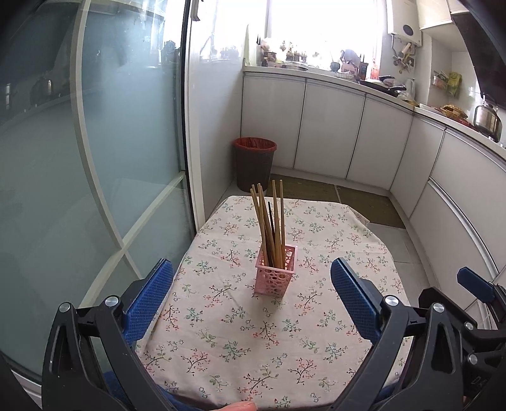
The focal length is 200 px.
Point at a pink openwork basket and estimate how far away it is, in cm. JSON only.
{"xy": [271, 281], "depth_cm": 37.5}
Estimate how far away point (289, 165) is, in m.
1.365
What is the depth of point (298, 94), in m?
1.059
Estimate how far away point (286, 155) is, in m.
1.324
